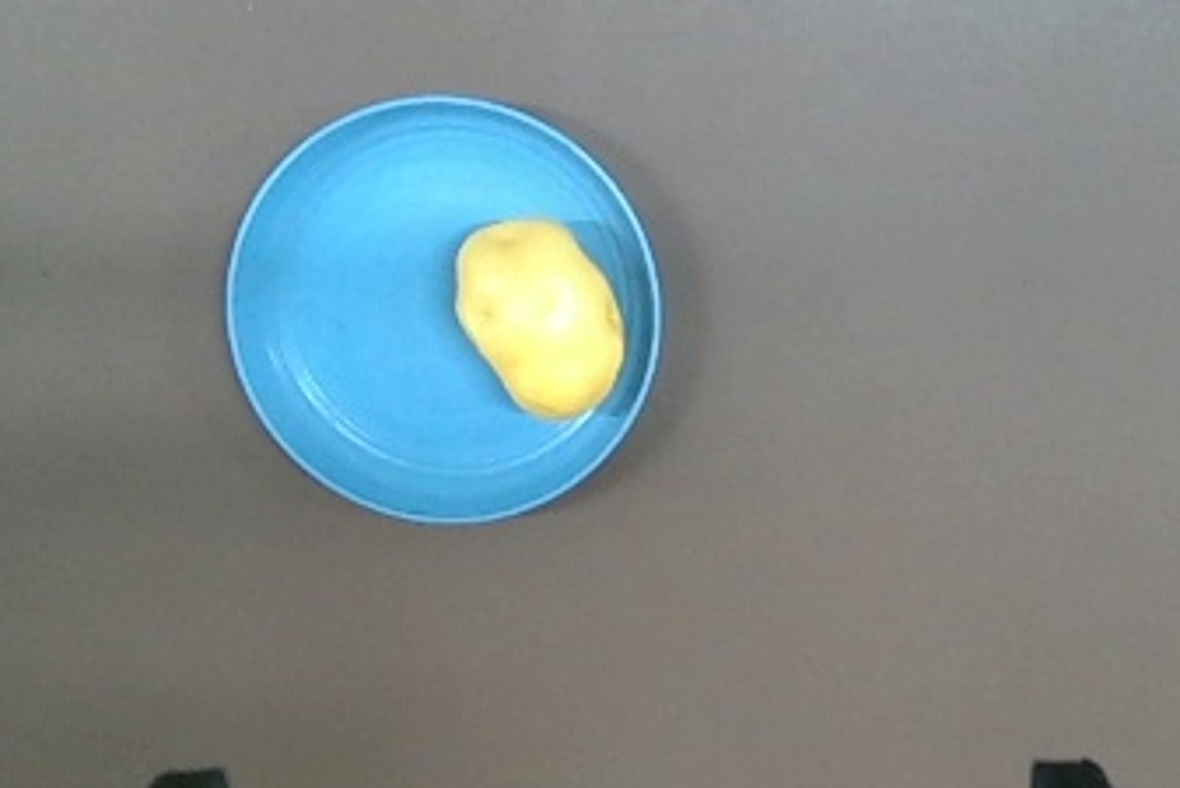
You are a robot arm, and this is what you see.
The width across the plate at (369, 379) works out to 7.8 inches.
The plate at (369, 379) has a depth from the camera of 25.3 inches.
